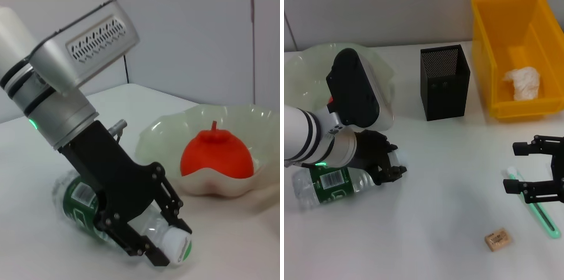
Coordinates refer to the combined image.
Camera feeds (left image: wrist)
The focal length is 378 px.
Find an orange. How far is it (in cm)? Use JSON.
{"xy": [217, 156], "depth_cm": 46.4}
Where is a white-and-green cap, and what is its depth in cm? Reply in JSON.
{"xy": [178, 247], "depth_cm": 34.9}
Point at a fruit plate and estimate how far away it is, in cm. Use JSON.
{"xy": [167, 138], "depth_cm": 58.6}
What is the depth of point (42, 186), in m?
0.578
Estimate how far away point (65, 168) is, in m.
0.622
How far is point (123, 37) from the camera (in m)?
0.297
